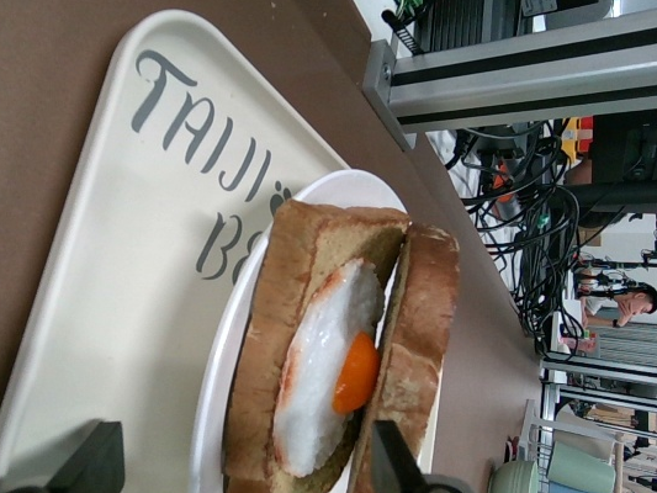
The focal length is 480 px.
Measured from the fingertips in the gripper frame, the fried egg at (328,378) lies 1 inch to the right, 1 inch up and 0 inches forward.
